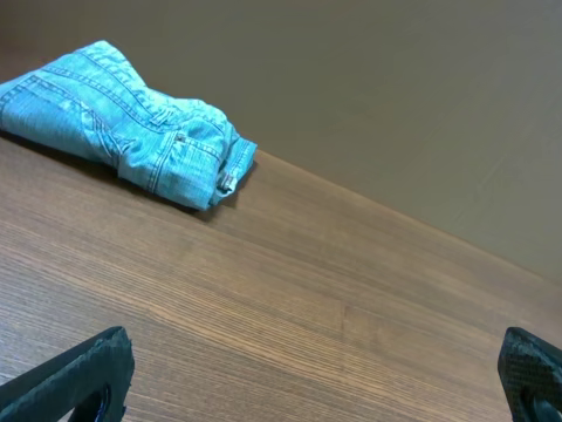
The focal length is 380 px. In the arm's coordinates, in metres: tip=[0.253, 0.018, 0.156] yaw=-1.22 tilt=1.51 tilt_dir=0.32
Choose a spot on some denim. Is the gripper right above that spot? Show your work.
Denim: at (80, 104)
Spot straight below the gripper: below the picture
Offset right in the picture ~ -0.210 m
Offset up in the picture ~ 0.317 m
Picture right, in the arm's axes = (cos(yaw), sin(yaw)) = (cos(-1.22), sin(-1.22)) = (0.344, -0.939)
Picture up, in the arm's axes = (-sin(yaw), cos(yaw)) = (0.939, 0.344)
Move = offset right * picture right + offset up * picture up = -0.210 * (0.344, -0.939) + 0.317 * (0.939, 0.344) = (0.225, 0.306) m
New position = tip + move = (0.253, 0.018) + (0.225, 0.306) = (0.478, 0.324) m
Length of the move = sqrt(0.225**2 + 0.306**2) = 0.380 m
Lined up (within 0.02 m)? 0.380 >= 0.02, so no
